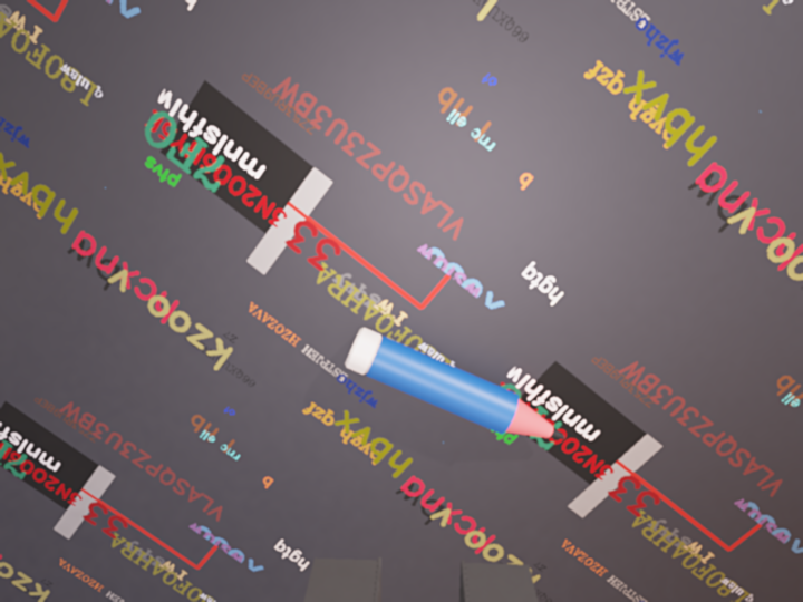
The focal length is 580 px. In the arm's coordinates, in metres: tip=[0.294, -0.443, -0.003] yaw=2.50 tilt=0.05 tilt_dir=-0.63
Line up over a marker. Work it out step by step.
Marker: at (445, 386)
Spot straight below the gripper: (435, 381)
Offset right in the picture ≈ 0.003 m
Offset up in the picture ≈ -0.001 m
Picture right, in the arm's axes = (cos(yaw), sin(yaw)) = (cos(2.50), sin(2.50)) = (-0.801, 0.598)
Picture up, in the arm's axes = (-sin(yaw), cos(yaw)) = (-0.598, -0.801)
Move = offset right * picture right + offset up * picture up = 0.003 * (-0.801, 0.598) + (-0.001) * (-0.598, -0.801) = (-0.002, 0.003) m
Goal = tip + move = (0.294, -0.443) + (-0.002, 0.003) = (0.292, -0.440) m
Length of the move = sqrt((-0.002)^2 + 0.003^2) = 0.004 m
Lined up before moving (within 0.02 m)? 0.004 < 0.02, so yes
